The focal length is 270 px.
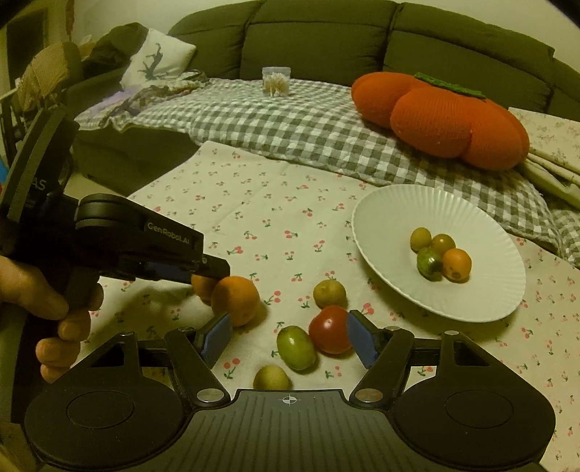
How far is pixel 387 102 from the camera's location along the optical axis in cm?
35.9

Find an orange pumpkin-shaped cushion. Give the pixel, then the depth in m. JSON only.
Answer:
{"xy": [442, 120], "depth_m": 0.311}

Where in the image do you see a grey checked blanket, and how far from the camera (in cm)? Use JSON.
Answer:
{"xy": [290, 123], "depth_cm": 44.5}

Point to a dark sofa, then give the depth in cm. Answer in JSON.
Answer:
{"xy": [326, 40], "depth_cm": 73.1}

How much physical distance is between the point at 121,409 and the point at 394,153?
0.44m

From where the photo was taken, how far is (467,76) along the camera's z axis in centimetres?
57.1

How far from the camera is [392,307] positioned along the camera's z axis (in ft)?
0.78

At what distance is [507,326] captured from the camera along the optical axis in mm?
213

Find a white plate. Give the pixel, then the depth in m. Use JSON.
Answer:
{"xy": [392, 218], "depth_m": 0.306}

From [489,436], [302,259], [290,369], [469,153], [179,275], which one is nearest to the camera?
[489,436]

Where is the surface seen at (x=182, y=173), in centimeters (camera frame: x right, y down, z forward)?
(-18.8, -13.4, 42.9)

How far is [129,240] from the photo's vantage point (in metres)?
0.13

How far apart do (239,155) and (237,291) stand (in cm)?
32.7

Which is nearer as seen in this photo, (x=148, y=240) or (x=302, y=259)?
(x=148, y=240)

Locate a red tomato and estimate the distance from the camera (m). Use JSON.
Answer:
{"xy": [330, 329], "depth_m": 0.198}

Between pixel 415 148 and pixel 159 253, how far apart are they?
0.41 metres

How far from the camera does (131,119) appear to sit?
62.1 centimetres

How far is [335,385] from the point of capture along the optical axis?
7.40 inches

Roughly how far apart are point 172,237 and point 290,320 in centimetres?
12.7

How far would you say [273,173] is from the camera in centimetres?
42.3

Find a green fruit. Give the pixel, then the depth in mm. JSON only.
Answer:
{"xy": [295, 347], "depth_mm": 190}

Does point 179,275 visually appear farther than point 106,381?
Yes

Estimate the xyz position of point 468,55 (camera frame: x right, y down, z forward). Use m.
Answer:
(0.557, -0.613, 0.540)
